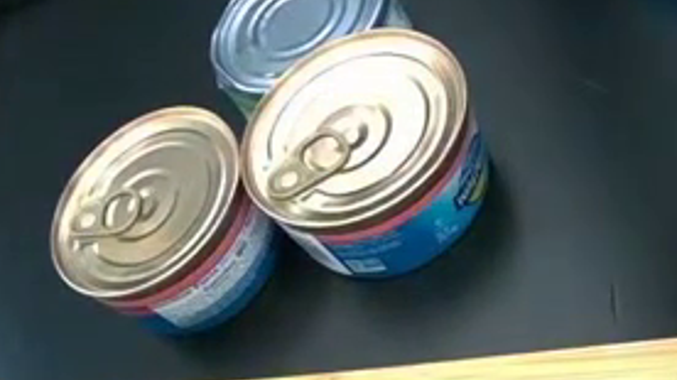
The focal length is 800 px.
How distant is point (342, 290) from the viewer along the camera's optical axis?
29.9cm

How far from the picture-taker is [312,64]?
1.019 feet

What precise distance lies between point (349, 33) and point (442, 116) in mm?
78

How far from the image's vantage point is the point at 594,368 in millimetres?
225

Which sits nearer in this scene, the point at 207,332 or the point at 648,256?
the point at 648,256

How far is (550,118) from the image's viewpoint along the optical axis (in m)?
0.304

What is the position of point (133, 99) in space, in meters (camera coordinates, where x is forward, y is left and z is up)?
(0.420, 0.106, 0.046)

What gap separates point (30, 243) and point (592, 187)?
0.267 m

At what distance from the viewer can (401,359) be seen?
0.893 feet

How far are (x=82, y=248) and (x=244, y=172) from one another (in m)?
0.075

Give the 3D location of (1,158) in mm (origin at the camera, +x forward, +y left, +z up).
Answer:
(443, 186, 17)

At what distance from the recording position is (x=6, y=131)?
454mm

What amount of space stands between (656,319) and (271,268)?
0.476 ft

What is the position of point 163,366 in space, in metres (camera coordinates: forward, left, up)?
(0.314, 0.071, -0.071)

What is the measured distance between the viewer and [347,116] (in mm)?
291

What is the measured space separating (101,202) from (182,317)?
0.194ft

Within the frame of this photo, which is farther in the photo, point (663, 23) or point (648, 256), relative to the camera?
point (663, 23)

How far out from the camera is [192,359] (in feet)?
1.017

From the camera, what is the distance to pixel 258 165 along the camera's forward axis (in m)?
0.296

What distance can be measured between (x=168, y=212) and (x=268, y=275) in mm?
46

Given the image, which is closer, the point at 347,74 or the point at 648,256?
the point at 648,256
